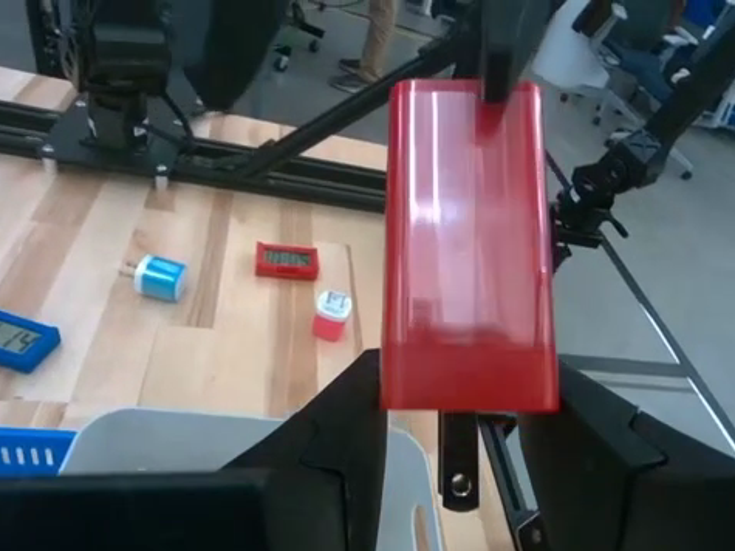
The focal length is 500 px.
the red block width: 2.5 cm
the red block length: 5.2 cm
